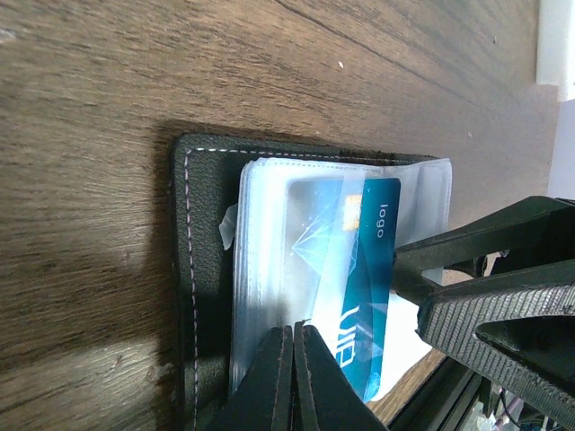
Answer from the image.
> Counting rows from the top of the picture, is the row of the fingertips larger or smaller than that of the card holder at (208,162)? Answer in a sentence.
The row number is larger for the fingertips.
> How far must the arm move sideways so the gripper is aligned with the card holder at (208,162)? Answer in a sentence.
To line the gripper up with the card holder at (208,162), it needs to move 1.8 centimeters left.
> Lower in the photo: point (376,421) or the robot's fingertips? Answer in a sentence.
Point (376,421) is lower in the photo.
